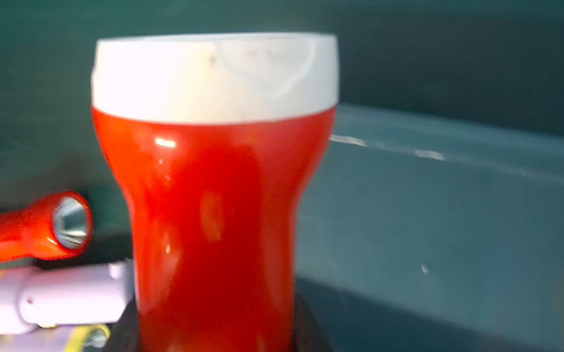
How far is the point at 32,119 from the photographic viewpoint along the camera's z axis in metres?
0.269

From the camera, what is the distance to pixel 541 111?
0.243 m

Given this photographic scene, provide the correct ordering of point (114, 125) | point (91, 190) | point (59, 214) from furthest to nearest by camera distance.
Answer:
point (91, 190), point (59, 214), point (114, 125)

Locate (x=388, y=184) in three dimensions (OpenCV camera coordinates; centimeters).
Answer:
(6.4, 0.3, 25.2)

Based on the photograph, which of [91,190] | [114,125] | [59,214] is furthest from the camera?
[91,190]

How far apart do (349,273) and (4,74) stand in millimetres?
324

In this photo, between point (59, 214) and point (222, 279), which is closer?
point (222, 279)

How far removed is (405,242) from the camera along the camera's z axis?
0.836ft

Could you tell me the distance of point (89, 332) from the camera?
249mm

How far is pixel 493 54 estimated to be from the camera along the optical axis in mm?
242

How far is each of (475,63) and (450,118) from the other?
0.034 meters

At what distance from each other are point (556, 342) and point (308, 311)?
0.233m

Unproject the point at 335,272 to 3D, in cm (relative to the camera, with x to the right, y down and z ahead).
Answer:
(3.1, 5.8, 26.0)

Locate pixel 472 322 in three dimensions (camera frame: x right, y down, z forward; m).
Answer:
(0.109, 0.080, 0.258)

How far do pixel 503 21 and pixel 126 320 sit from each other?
0.855ft

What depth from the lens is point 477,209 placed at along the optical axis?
0.820 feet

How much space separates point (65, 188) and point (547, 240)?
0.331 metres

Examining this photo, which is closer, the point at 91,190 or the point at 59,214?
the point at 59,214

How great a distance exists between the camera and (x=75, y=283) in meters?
0.245

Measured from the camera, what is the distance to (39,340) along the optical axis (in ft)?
0.823

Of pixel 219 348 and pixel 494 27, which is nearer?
pixel 219 348

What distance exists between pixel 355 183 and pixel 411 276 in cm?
6.3

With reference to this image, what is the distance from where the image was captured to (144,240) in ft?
0.213
